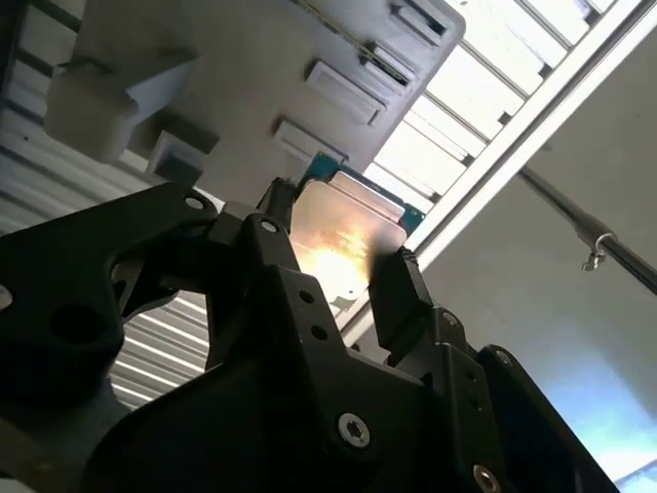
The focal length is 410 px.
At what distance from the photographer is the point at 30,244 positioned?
0.227 ft

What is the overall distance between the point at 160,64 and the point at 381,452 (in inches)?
9.11

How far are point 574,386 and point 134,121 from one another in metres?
2.031

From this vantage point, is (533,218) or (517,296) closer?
(533,218)

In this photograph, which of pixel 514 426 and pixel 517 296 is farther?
pixel 517 296

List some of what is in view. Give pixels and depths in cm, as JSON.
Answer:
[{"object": "cpu", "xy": [344, 230], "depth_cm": 13.9}]

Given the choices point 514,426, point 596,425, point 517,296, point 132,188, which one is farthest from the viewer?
point 596,425

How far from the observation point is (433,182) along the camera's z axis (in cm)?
33.5

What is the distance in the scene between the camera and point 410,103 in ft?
0.963

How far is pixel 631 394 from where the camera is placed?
1759 mm

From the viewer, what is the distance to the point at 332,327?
8.1 cm

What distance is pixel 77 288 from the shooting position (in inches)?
2.60

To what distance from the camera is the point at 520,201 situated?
1252 mm

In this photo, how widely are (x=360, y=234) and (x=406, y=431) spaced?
0.248 feet

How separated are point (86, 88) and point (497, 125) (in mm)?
275

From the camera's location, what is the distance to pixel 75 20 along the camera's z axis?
0.269 metres

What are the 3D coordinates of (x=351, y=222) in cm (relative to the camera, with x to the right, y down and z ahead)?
(0.8, -0.8, 13.8)

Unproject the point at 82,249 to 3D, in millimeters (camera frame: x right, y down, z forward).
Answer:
(-45, 1, 74)
